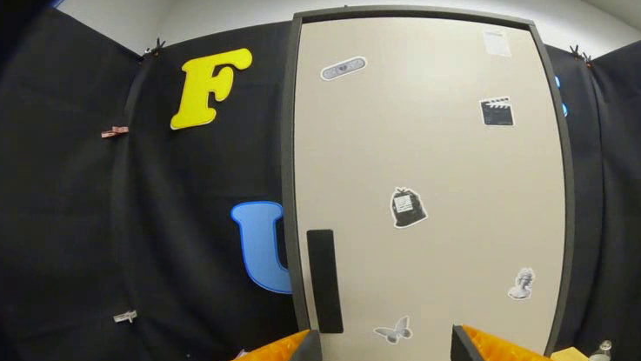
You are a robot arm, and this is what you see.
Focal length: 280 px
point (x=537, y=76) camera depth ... 28.1 cm
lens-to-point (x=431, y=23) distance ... 31.4 cm
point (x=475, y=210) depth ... 28.7 cm
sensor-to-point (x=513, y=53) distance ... 29.0 cm
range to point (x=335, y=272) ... 31.3 cm
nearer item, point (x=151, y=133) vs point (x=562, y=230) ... point (x=562, y=230)
